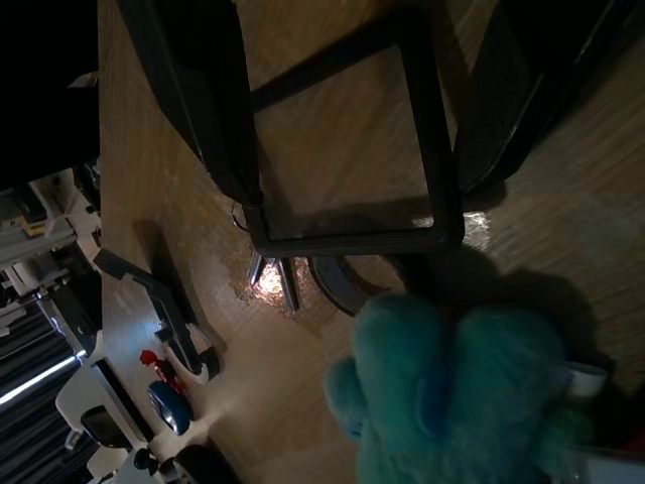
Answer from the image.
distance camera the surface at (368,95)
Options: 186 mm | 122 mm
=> 122 mm
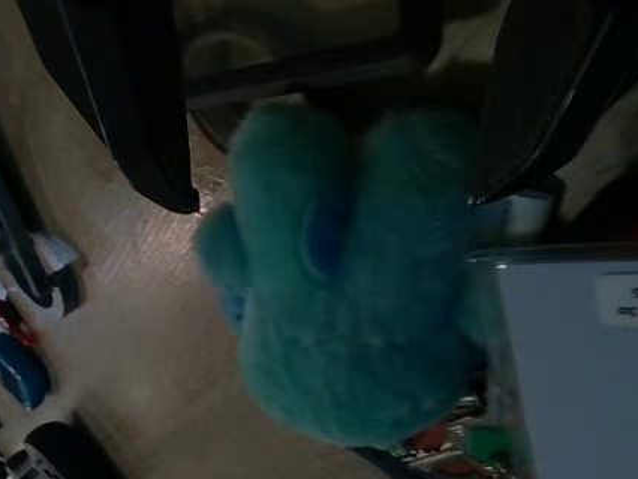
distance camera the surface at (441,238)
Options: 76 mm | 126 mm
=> 126 mm
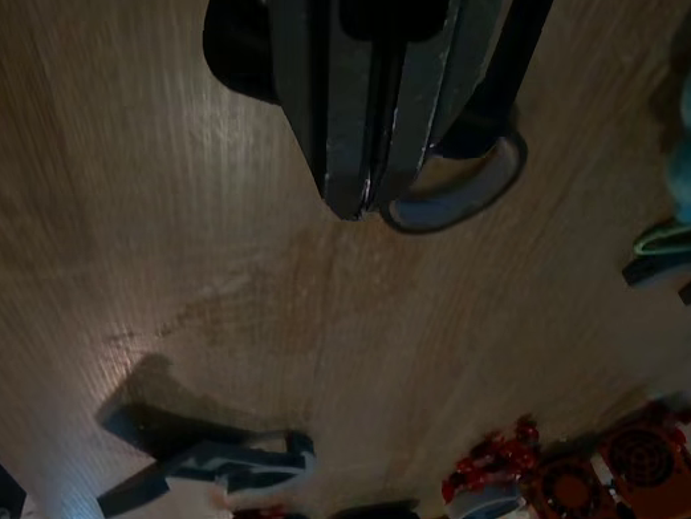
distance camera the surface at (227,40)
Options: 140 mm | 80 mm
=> 80 mm
